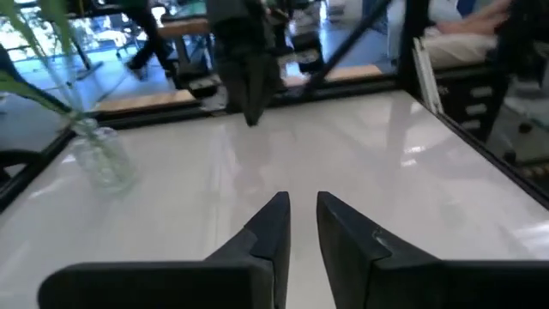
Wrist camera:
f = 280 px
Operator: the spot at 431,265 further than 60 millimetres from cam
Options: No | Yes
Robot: No
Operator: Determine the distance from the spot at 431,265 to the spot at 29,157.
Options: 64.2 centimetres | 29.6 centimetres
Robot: 64.2 centimetres
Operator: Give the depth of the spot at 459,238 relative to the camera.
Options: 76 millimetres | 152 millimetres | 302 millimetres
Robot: 302 millimetres
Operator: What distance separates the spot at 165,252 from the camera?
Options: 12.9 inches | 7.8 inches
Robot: 12.9 inches
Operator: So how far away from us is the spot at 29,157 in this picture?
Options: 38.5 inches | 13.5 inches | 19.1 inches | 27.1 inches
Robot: 19.1 inches
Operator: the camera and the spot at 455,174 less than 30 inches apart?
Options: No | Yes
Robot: Yes
